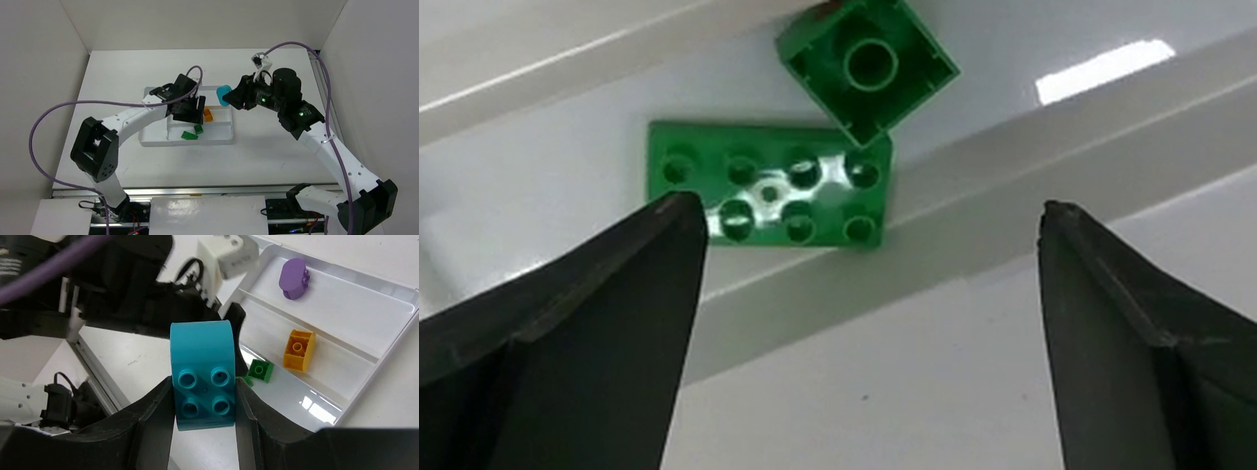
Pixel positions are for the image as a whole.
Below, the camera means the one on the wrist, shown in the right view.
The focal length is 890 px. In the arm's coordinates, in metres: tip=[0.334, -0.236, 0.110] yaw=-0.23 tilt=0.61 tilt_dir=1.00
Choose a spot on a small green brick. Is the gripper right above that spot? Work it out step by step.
Small green brick: at (868, 56)
Where the gripper would land: (810, 99)
Offset right in the image ≈ 0.014 m
Offset up in the image ≈ 0.009 m
Image right, in the arm's axes = (cos(yaw), sin(yaw)) = (cos(-0.23), sin(-0.23)) = (0.974, -0.228)
Image up, in the arm's axes = (-sin(yaw), cos(yaw)) = (0.228, 0.974)
Move = offset right · image right + offset up · image up = 0.014 · (0.974, -0.228) + 0.009 · (0.228, 0.974) = (0.016, 0.006) m
Target = tip + move = (0.334, -0.236) + (0.016, 0.006) = (0.350, -0.230) m
Length of the move = √(0.016² + 0.006²) = 0.017 m
Lined up (within 0.02 m)? 0.017 < 0.02, so yes
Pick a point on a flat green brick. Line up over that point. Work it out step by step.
Flat green brick: at (771, 187)
Where the gripper would land: (810, 99)
Offset right in the image ≈ -0.009 m
Offset up in the image ≈ -0.028 m
Image right, in the arm's axes = (cos(yaw), sin(yaw)) = (cos(-0.23), sin(-0.23)) = (0.974, -0.228)
Image up, in the arm's axes = (-sin(yaw), cos(yaw)) = (0.228, 0.974)
Move = offset right · image right + offset up · image up = -0.009 · (0.974, -0.228) + (-0.028) · (0.228, 0.974) = (-0.015, -0.025) m
Target = tip + move = (0.334, -0.236) + (-0.015, -0.025) = (0.319, -0.261) m
Length of the move = √((-0.015)² + (-0.025)²) = 0.029 m
Lined up before the move (within 0.02 m)? 0.029 ≥ 0.02, so no
